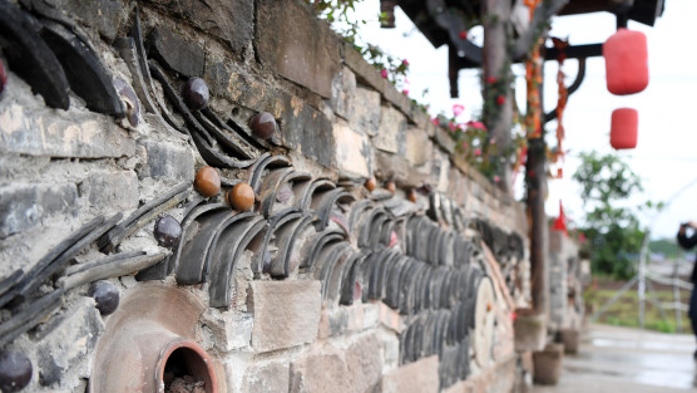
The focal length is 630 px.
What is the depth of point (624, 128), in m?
4.586
